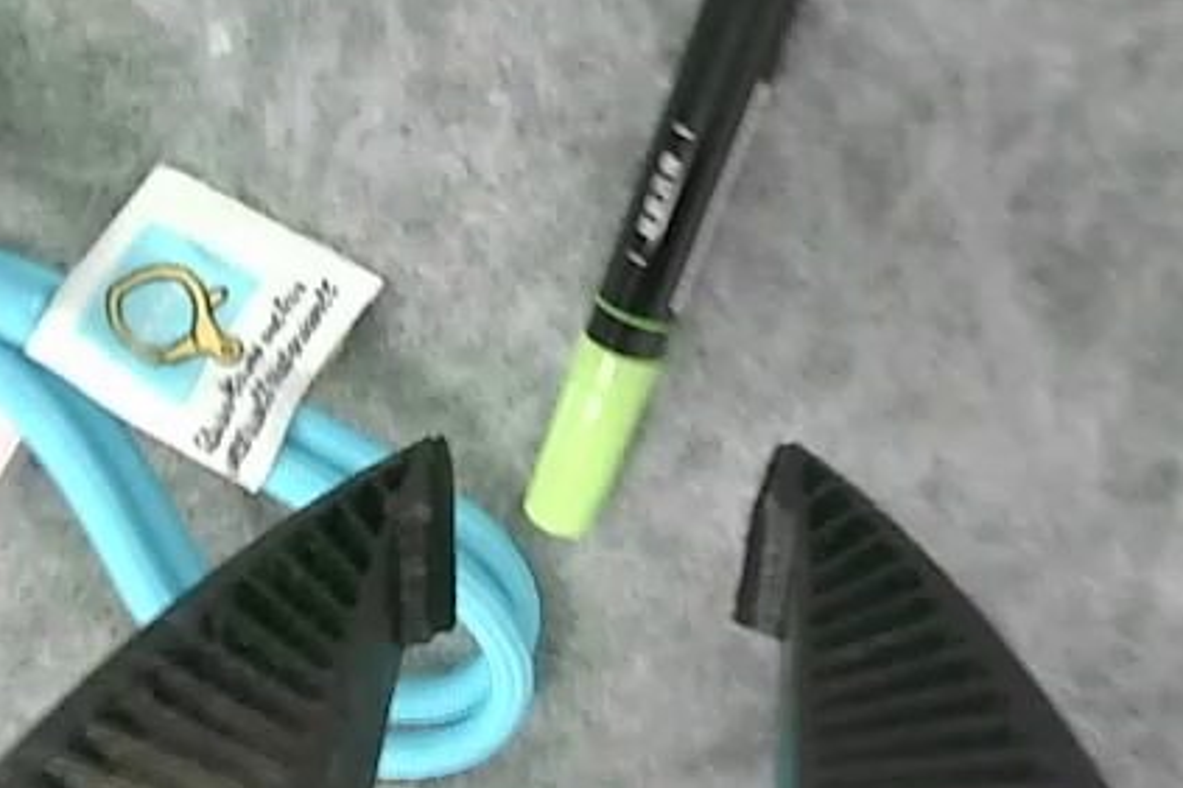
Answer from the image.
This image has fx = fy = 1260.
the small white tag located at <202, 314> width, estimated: 1.2 in.
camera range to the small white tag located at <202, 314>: 5.9 in.
